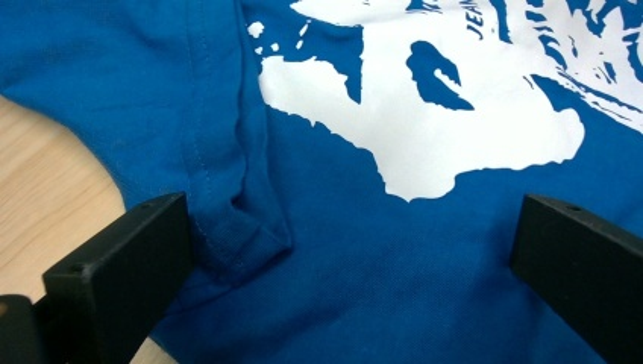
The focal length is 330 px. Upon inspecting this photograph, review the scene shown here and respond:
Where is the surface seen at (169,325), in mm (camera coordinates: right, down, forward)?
(-38, 36, 82)

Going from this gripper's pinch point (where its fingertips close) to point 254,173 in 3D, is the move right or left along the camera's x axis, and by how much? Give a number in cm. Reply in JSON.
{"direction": "left", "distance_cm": 2.9}

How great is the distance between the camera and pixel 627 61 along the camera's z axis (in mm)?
116

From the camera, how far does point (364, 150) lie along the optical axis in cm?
10.1

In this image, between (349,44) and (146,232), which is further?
(349,44)

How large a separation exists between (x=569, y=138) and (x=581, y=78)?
0.027 metres

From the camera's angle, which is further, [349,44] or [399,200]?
[349,44]

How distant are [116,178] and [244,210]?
4.0 centimetres

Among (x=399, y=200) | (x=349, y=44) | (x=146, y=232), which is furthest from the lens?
(x=349, y=44)

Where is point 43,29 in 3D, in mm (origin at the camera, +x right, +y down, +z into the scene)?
(-96, -52, 112)

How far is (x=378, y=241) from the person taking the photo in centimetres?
9.0

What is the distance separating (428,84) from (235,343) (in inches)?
3.81

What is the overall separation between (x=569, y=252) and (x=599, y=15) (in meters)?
0.107

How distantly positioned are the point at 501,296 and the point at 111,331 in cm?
8.9

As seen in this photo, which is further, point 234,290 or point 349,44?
point 349,44

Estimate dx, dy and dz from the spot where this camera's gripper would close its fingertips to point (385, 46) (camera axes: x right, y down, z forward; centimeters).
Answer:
(1.3, -5.6, 0.3)

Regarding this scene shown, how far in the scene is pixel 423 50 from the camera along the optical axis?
11.6 cm

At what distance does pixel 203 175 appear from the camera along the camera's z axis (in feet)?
0.308

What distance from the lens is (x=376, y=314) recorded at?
0.084 m

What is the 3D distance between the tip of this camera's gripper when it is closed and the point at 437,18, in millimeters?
77

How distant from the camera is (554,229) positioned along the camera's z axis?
7.5 cm

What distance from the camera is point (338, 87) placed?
0.108 meters

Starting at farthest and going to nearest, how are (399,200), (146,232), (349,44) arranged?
1. (349,44)
2. (399,200)
3. (146,232)

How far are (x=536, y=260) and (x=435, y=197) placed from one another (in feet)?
0.096

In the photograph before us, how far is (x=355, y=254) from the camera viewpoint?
0.288 feet

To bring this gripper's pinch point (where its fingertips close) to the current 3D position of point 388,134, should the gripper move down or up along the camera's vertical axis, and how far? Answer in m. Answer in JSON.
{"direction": "up", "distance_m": 0.022}

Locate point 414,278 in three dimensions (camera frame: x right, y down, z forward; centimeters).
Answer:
(2.4, 2.5, 8.6)
